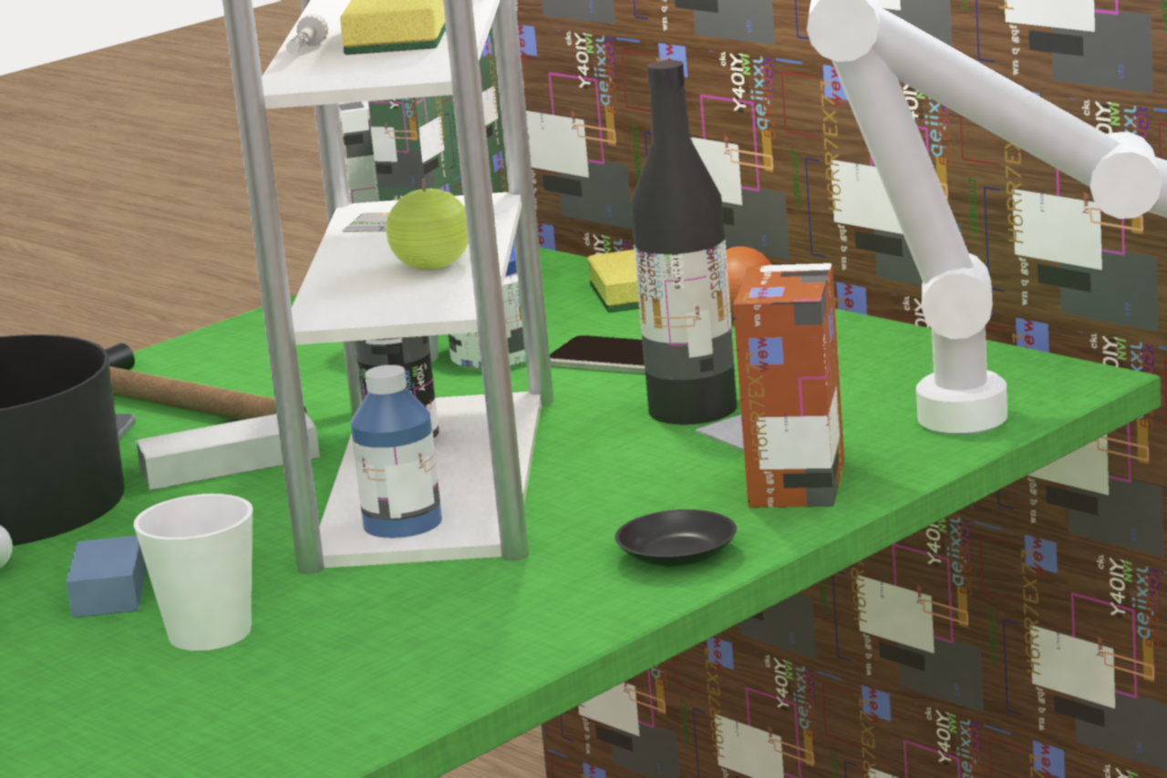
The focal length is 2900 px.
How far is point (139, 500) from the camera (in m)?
2.379
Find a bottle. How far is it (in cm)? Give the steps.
Pixel: (395, 458)
Edge pixels: (383, 365), (404, 537)
Apparent size = √((404 − 383)² + (537 − 365)²) = 173 px
True size ≈ 13.3 cm
Depth = focal length × true size / apparent size = 2900 × 13.3 / 173 = 222.9 cm
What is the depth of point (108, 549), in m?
2.201
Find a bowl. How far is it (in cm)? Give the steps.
Pixel: (676, 537)
Edge pixels: (614, 537), (732, 537)
Apparent size = 732 − 614 = 118 px
True size ≈ 8.8 cm
Depth = focal length × true size / apparent size = 2900 × 8.8 / 118 = 216.3 cm
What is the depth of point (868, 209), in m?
2.678
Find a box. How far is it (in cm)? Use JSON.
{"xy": [106, 577], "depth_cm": 215.0}
